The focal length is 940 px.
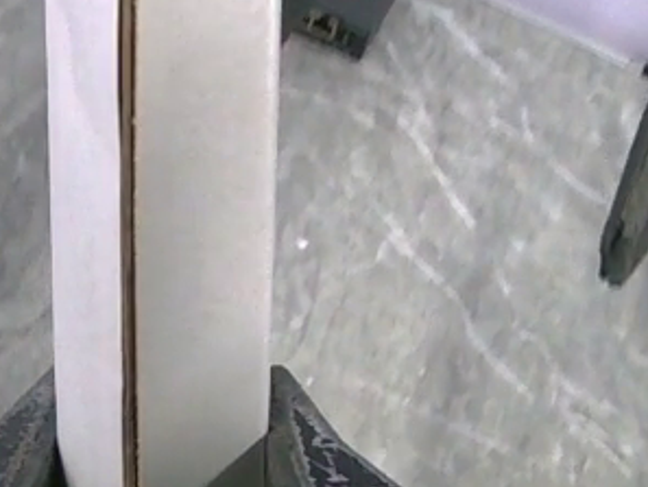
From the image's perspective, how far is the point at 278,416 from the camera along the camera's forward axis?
11.5 cm

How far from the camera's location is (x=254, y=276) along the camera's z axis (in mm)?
104

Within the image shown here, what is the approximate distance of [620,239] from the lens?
0.163 metres

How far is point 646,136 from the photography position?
0.530 feet

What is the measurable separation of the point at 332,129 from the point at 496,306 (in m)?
0.136

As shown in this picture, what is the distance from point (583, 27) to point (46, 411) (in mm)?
614

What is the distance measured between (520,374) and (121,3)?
40.7 centimetres

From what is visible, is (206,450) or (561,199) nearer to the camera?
(206,450)

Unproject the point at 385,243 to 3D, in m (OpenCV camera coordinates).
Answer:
(0.030, 0.000, 0.499)

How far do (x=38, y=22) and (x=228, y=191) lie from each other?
475mm

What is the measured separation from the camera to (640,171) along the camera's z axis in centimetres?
16.0

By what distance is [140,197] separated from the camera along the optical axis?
96mm

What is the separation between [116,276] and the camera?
0.316 ft

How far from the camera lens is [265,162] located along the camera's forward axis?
0.103 metres

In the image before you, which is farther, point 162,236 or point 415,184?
point 415,184

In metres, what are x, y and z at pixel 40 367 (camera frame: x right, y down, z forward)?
(-0.126, 0.055, 0.405)

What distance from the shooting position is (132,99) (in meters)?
0.093

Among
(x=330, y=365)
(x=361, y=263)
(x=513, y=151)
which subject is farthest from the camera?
(x=513, y=151)

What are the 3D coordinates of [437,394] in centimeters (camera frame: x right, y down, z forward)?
(5.2, 7.1, 45.1)

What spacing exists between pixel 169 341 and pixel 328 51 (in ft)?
1.629

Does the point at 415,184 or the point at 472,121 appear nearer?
the point at 415,184

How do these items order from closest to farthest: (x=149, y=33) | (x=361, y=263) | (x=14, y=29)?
1. (x=149, y=33)
2. (x=361, y=263)
3. (x=14, y=29)
